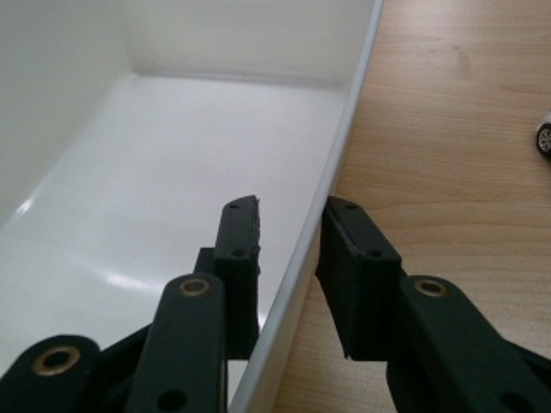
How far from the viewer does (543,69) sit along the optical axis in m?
0.244

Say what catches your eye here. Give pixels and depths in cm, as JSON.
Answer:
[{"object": "white bin", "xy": [150, 129], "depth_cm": 24.8}]

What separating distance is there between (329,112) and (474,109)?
0.086 m

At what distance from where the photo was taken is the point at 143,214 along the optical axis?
0.208 m

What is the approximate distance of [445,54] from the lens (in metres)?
0.264

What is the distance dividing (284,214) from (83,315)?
0.366 feet

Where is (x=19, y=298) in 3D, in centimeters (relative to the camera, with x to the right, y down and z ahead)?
(-12.9, 4.7, 18.2)

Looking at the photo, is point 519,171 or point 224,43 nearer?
point 519,171

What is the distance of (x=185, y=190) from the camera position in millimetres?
216

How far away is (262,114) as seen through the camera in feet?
0.813

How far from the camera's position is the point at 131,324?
0.170 metres

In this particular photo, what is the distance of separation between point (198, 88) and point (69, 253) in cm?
14.4

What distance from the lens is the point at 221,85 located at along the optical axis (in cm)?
27.0

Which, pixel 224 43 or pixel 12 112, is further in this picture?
pixel 224 43

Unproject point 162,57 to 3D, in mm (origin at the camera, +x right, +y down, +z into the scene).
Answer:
(-85, -112, 277)

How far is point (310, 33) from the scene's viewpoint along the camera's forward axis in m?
0.237

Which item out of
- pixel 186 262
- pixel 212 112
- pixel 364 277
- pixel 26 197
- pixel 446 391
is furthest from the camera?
pixel 212 112

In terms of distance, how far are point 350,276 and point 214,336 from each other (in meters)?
0.032
